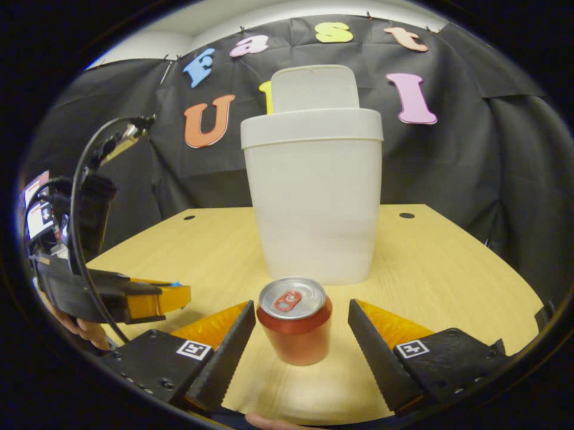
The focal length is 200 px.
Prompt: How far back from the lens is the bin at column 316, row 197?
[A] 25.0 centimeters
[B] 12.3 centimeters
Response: A

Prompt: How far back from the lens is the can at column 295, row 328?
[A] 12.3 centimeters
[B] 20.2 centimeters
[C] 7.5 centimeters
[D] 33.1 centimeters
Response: A

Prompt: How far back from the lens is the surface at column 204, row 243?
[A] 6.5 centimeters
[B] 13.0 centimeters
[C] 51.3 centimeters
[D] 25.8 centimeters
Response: C

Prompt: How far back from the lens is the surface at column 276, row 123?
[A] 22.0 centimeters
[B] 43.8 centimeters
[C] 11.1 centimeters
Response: A

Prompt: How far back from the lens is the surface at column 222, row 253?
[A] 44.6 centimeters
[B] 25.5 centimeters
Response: A

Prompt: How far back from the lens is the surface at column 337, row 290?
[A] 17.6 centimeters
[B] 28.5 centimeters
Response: B

